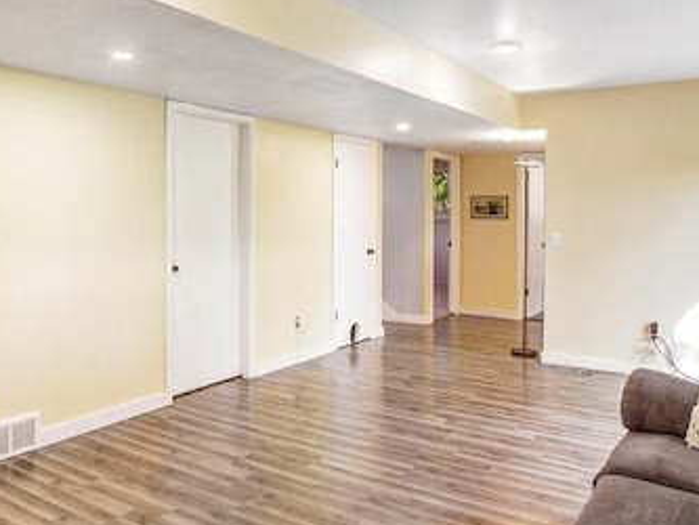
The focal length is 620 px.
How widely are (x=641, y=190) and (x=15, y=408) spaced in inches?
198

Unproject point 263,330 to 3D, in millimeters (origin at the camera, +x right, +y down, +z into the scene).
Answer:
(-766, 581, 5455)

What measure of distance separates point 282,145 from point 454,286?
3.98 m

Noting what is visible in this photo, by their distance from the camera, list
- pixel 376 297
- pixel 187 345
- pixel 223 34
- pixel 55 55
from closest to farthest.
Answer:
pixel 223 34, pixel 55 55, pixel 187 345, pixel 376 297

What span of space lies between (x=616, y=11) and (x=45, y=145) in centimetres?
334

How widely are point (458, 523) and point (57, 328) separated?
257 cm

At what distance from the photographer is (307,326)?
237 inches

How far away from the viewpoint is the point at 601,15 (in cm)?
340

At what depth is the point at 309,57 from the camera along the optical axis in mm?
3021

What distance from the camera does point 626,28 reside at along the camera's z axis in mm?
3642

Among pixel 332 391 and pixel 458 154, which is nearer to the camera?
pixel 332 391

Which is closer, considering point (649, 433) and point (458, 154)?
point (649, 433)

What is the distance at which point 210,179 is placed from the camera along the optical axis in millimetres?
4932

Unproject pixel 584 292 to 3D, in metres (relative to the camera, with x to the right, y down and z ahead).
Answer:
(2.09, 0.25, 5.76)

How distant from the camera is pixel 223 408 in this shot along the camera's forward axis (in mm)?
4493

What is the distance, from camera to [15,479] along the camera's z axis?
10.6 ft

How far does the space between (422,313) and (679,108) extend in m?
3.72

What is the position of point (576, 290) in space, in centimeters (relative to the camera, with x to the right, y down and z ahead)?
(203, 24, 580)

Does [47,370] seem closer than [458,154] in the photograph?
Yes

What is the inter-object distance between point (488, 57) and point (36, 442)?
3858mm

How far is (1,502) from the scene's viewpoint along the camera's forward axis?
9.77 feet

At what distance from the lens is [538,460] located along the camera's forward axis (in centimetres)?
364

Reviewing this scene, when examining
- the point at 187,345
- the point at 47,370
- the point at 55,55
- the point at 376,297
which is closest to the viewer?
the point at 55,55
